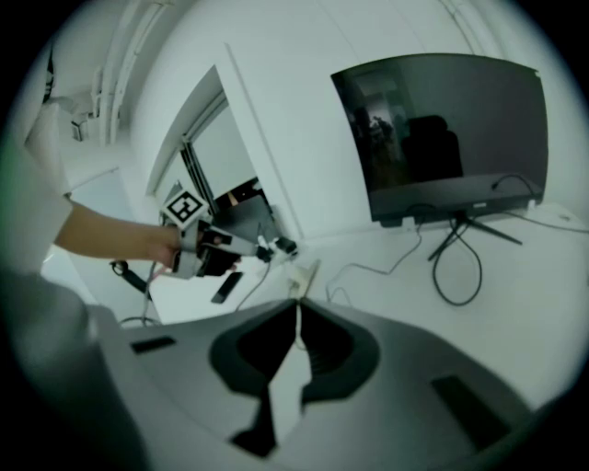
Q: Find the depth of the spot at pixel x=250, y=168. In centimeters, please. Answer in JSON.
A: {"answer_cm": 82.1}
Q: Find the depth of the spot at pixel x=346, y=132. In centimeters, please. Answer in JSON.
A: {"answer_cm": 42.1}
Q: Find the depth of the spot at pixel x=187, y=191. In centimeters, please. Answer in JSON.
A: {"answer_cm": 21.0}
